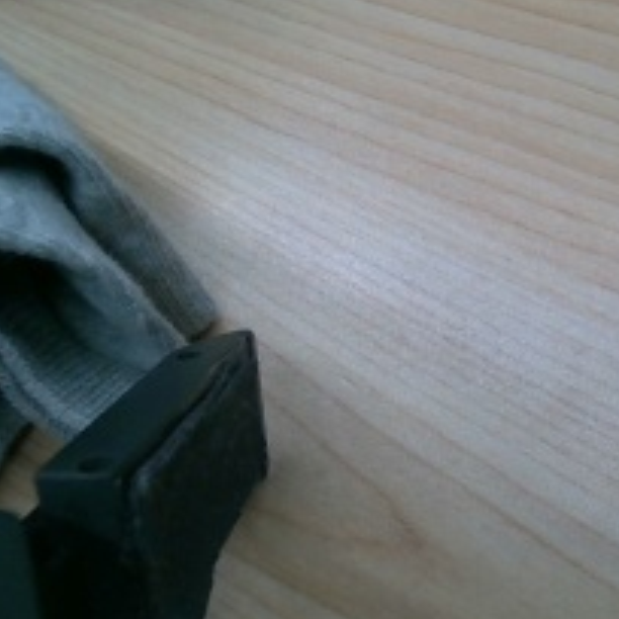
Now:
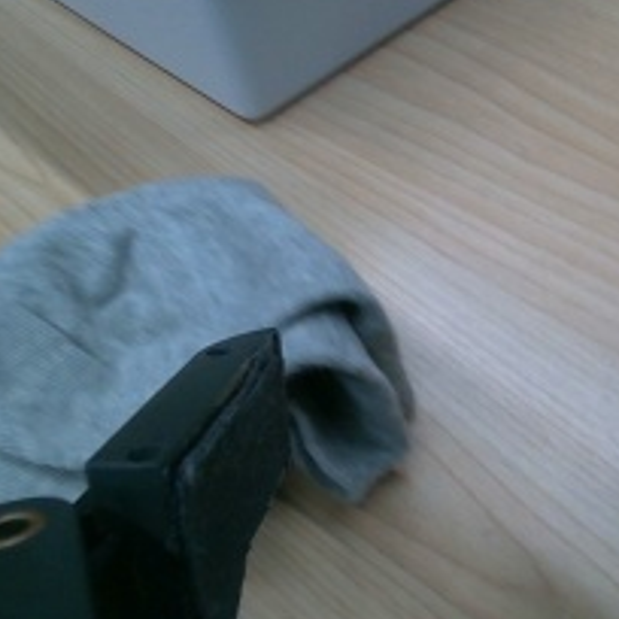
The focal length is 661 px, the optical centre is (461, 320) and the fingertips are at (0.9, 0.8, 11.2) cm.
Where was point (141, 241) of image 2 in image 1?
out of view
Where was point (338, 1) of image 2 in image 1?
out of view
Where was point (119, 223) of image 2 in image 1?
out of view
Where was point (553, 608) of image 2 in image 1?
[420, 563]
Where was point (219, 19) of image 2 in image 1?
out of view
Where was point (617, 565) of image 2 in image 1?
[506, 493]
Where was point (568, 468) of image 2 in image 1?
[432, 372]
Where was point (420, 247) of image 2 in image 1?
[230, 119]
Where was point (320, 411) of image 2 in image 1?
[56, 327]
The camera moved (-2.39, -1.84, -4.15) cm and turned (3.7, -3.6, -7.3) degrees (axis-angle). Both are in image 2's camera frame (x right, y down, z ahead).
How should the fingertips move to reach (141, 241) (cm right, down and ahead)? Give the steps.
In image 1: out of view, so can't triangulate
Depth ≈ 15.8 cm
Right of the camera = (x − centre x) × depth ÷ focal length = (141 − 461) × 15.8 ÷ 661 = -7.6 cm
Down from the camera = (y − centre y) × depth ÷ focal length = (241 − 320) × 15.8 ÷ 661 = -1.9 cm
Offset = (right, down, depth) − fingertips = (-7.6, -1.9, 15.8) − (0.9, 0.8, 11.2) = (-8.5, -2.7, 4.6) cm
Between the fingers? no
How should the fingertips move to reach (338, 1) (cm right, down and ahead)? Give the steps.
In image 1: out of view, so can't triangulate
Depth ≈ 20.4 cm
Right of the camera = (x − centre x) × depth ÷ focal length = (338 − 461) × 20.4 ÷ 661 = -3.8 cm
Down from the camera = (y − centre y) × depth ÷ focal length = (1 − 320) × 20.4 ÷ 661 = -9.8 cm
Offset = (right, down, depth) − fingertips = (-3.8, -9.8, 20.4) − (0.9, 0.8, 11.2) = (-4.7, -10.6, 9.2) cm
Between the fingers? no
